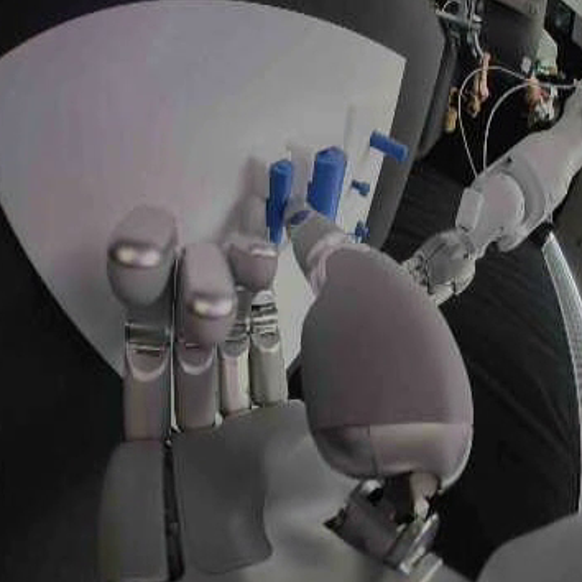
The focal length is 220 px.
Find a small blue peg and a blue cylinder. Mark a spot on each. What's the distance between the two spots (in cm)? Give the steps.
Small blue peg: pixel (280, 194), depth ~ 13.1 cm
Blue cylinder: pixel (327, 178), depth ~ 14.2 cm
Gap in the image plane ~ 3.4 cm
Depth gap = 14.2 - 13.1 = 1.1 cm
Total distance = sqrt(gap in the image plane**2 + depth gap**2) = sqrt(3.4**2 + 1.1**2) = 3.6 cm
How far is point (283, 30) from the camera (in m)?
0.097
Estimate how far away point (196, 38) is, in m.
0.069
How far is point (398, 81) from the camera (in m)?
0.247
